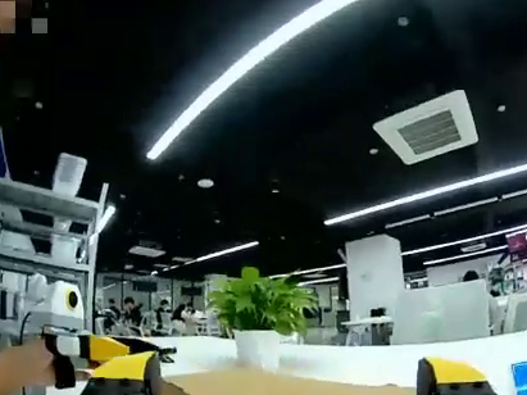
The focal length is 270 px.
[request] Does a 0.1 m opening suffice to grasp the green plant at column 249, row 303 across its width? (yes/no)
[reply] no
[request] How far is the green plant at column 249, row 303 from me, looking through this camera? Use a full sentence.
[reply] The depth of the green plant at column 249, row 303 is 0.802 m.
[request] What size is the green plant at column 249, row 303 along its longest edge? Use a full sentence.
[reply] Judging from the image, the green plant at column 249, row 303 is about 0.359 m long.
